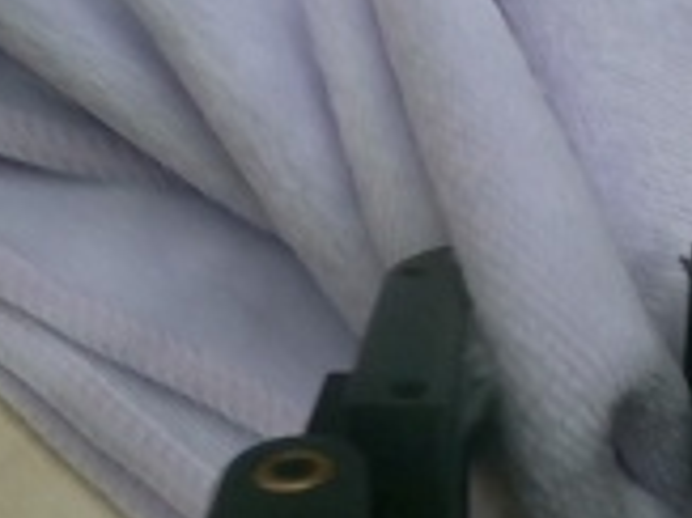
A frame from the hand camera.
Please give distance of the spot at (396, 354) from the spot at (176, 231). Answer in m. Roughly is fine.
about 0.07m
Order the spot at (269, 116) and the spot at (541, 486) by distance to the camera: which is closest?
the spot at (541, 486)
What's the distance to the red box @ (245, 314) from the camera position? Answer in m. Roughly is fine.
I can't spot any red box.
